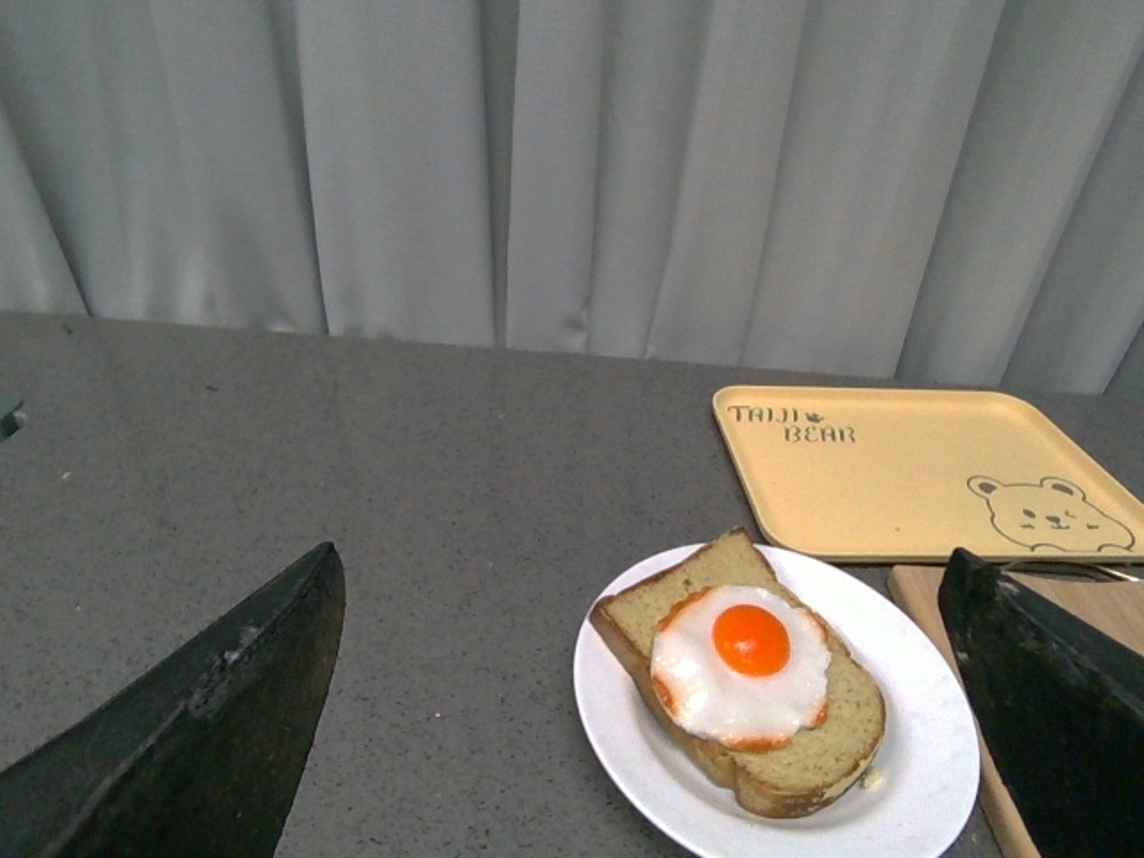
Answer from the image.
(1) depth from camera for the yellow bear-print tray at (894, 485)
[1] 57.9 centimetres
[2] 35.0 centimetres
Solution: 1
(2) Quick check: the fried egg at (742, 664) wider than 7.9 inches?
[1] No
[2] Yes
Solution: 1
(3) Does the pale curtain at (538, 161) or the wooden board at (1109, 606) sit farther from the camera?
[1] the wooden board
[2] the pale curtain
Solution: 2
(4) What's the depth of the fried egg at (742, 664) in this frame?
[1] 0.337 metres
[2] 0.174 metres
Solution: 1
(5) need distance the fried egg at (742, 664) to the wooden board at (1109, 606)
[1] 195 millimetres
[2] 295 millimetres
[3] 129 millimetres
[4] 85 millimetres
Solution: 2
